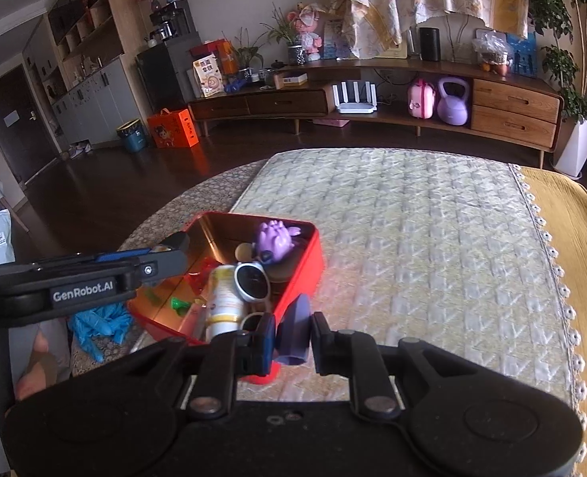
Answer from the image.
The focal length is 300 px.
How far is the white bottle at (223, 297) from where the picture was taken? Report lengths in cm. Reply in plain English.
In this image, the depth of the white bottle at (223, 297) is roughly 30.1 centimeters.
Is pixel (544, 177) nearer to the point the photo was taken from than the purple toy at (274, 239)? Yes or no?
no
From where this photo was taken, how far away is pixel (65, 196)? Report lengths in cm. Reply in plain English.
The picture puts pixel (65, 196) at a depth of 231.4 centimeters.
How much distance separates the camera from pixel (227, 58)? Report lengths in cm. Reply in plain English.
Pixel (227, 58) has a depth from the camera of 195.7 centimeters.
Depth check: which is nearer the camera, pixel (298, 134) or pixel (417, 91)? Reply in plain English.
Comparing how far pixel (298, 134) and pixel (417, 91) are from the camera, the nearer is pixel (417, 91).
which is deeper pixel (87, 315) or pixel (212, 251)
Reply in plain English.
Of the two, pixel (87, 315) and pixel (212, 251), the farther is pixel (212, 251).
